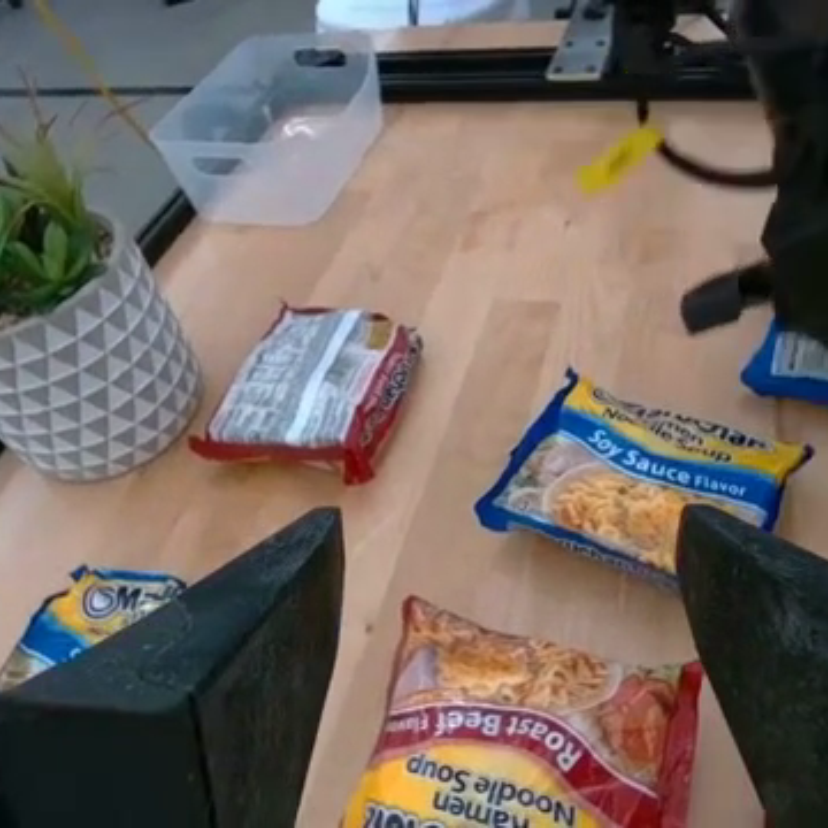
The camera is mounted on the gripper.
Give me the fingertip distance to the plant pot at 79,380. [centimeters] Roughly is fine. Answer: Around 38cm to the plant pot at 79,380.
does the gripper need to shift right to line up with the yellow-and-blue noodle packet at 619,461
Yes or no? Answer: Yes.
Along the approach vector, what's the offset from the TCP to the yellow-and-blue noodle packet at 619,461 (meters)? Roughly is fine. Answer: About 0.24m along the axis.
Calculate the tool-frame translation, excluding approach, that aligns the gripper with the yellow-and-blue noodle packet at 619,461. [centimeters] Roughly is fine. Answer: Go 7cm to the right and 9cm down.
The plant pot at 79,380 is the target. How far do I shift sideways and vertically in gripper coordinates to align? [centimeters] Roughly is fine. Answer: Move the gripper 22cm to the left and 6cm down.
